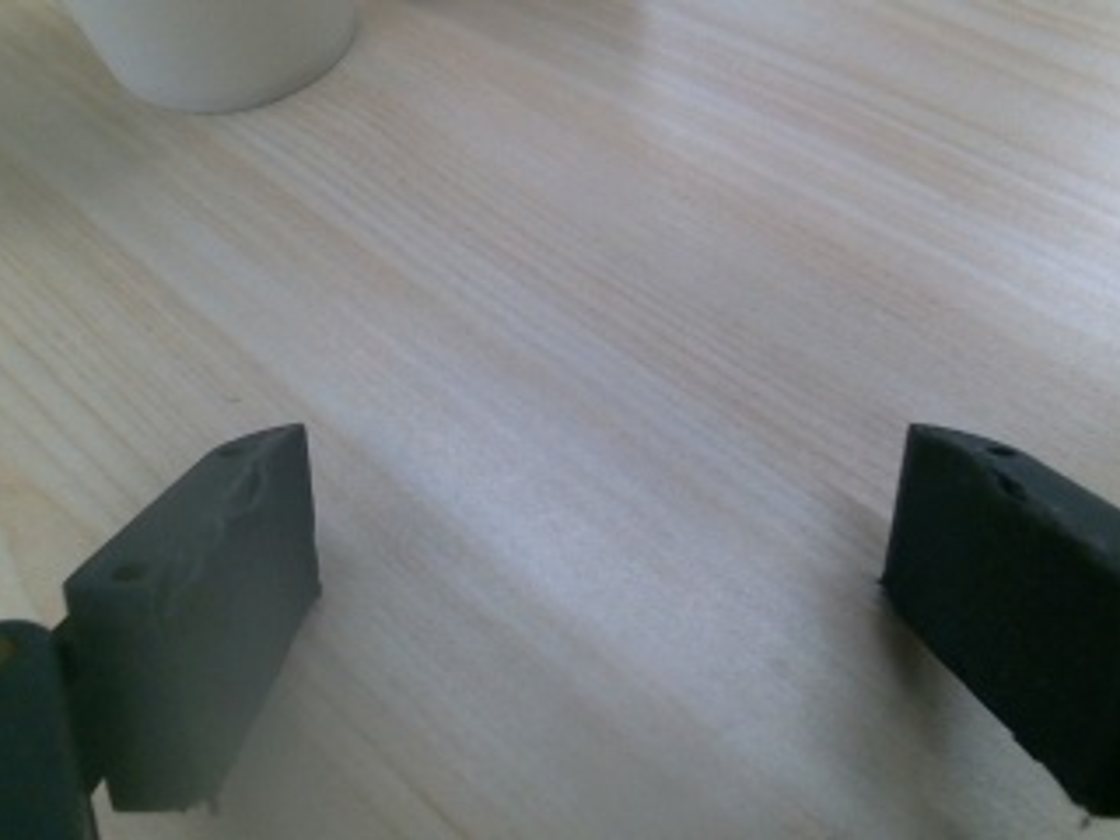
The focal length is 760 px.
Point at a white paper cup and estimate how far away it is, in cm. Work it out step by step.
Location: (208, 57)
Endpoints: (103, 56), (337, 56)
Size in the image = 337 - 103 = 234 px
True size ≈ 4.5 cm
Distance from the camera = focal length · true size / size in the image = 760 · 4.5 / 234 = 14.6 cm
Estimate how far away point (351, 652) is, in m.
0.100
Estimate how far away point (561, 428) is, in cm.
11.6
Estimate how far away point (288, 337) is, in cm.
12.5
